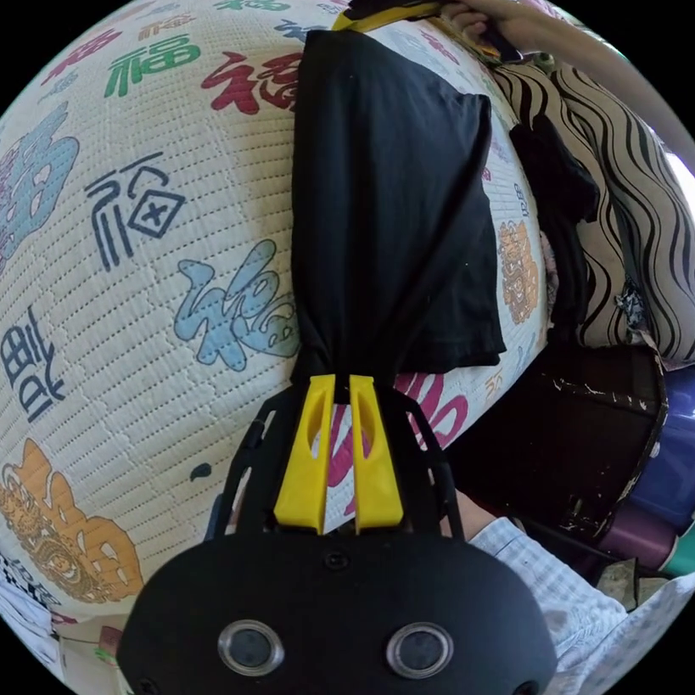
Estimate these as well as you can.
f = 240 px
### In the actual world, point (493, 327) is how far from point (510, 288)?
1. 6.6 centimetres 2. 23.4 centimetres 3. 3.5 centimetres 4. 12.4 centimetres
4. 12.4 centimetres

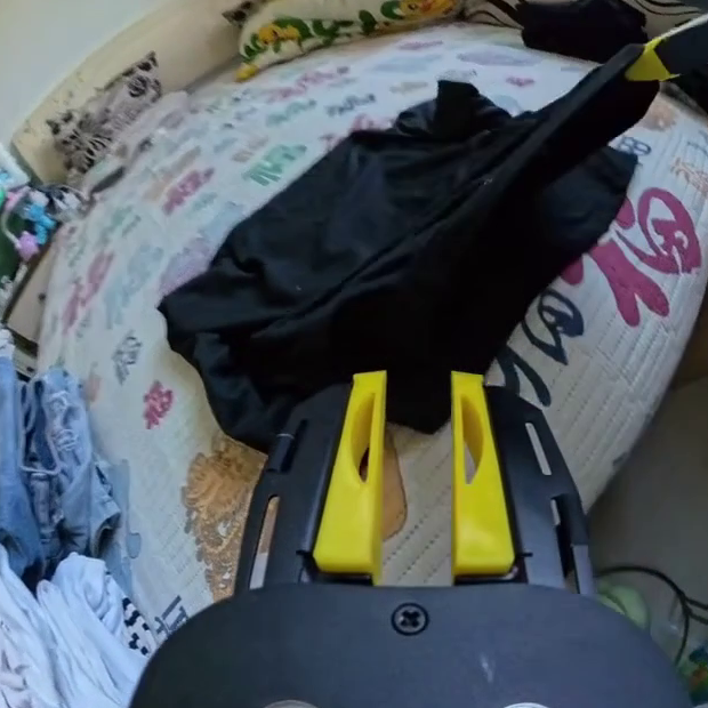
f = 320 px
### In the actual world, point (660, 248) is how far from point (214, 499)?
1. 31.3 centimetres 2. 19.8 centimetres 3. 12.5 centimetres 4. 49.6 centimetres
4. 49.6 centimetres

